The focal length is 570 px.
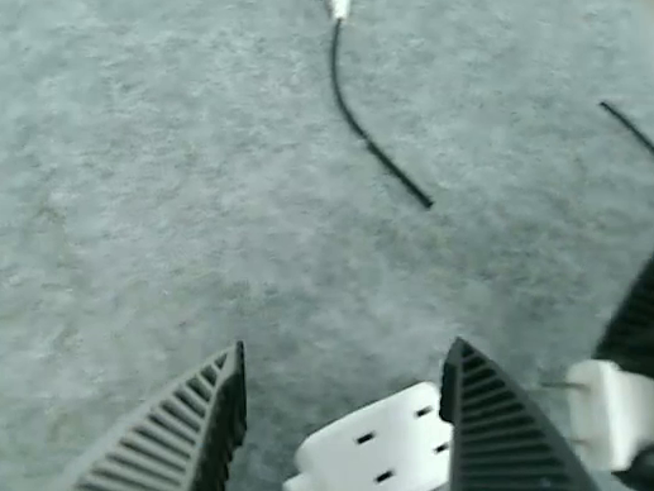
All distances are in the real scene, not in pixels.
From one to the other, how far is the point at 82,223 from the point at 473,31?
27.8 centimetres

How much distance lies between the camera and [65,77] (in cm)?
26.8

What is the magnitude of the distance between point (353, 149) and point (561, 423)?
15.1 cm

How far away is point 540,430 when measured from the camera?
0.097 m

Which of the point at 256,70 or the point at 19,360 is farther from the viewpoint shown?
the point at 256,70

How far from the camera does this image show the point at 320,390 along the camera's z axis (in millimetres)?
203

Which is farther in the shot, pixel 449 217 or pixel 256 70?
pixel 256 70

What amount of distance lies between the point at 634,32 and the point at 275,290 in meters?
0.359

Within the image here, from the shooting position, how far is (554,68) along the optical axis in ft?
1.214

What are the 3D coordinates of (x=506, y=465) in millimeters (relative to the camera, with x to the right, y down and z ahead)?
(28, 35, 90)

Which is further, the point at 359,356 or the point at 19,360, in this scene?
the point at 359,356

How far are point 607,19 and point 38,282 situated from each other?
0.419m

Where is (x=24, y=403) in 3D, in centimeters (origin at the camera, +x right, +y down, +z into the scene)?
(-9.6, 5.0, 17.7)

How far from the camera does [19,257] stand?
0.207 metres

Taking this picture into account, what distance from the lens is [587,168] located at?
31.7 cm

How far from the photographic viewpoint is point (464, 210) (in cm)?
27.5

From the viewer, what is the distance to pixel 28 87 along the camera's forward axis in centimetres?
25.9

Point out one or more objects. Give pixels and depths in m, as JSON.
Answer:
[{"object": "held plug", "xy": [612, 409], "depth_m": 0.140}, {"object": "white two-slot outlet socket", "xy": [371, 461], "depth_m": 0.171}]
